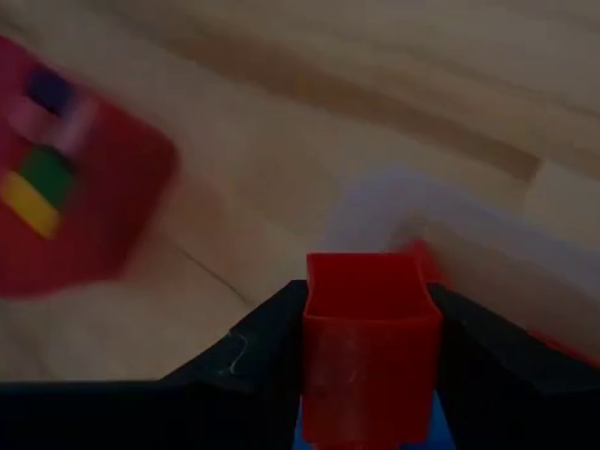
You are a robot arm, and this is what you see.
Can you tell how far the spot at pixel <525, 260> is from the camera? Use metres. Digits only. 0.181
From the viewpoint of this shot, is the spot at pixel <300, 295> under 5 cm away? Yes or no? no
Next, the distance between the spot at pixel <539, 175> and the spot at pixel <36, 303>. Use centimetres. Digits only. 35.5
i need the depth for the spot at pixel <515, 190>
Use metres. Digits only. 0.187
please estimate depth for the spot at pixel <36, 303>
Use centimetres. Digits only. 32.5
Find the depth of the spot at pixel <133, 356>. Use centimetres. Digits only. 27.8
